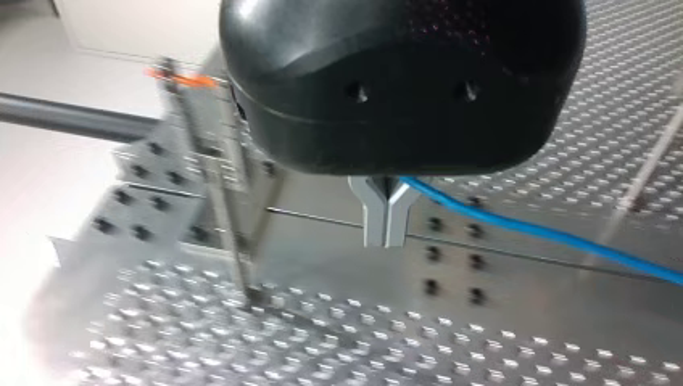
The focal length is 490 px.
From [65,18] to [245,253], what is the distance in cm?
175.1

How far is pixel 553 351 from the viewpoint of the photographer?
310 mm

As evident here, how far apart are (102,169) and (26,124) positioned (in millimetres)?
972

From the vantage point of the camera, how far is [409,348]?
12.05 inches

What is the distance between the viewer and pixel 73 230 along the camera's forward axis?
1257 mm

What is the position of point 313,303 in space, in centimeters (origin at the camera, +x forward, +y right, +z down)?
(32.6, -2.2, 6.3)

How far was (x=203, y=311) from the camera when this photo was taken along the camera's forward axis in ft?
1.04

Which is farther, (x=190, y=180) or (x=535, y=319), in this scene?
(x=190, y=180)

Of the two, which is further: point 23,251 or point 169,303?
point 23,251

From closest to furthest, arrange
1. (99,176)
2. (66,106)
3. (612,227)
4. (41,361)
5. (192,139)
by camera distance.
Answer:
(192,139) → (41,361) → (612,227) → (66,106) → (99,176)

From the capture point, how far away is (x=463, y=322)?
321 millimetres

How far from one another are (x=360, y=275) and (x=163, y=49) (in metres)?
1.62

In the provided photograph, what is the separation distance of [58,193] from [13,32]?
95.2 centimetres

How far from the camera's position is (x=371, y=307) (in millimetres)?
325

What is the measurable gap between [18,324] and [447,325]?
0.27 meters

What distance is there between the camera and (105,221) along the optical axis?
366 millimetres

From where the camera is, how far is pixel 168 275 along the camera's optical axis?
1.102 ft

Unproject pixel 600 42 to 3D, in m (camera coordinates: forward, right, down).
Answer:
(0.605, 0.312, -0.204)

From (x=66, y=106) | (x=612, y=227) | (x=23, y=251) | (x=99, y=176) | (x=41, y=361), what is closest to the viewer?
(x=41, y=361)

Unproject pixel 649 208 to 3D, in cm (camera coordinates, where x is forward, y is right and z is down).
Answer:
(40.6, 25.0, 0.0)

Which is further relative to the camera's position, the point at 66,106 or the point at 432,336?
the point at 66,106

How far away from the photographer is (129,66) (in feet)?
5.70

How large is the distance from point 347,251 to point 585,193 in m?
0.21
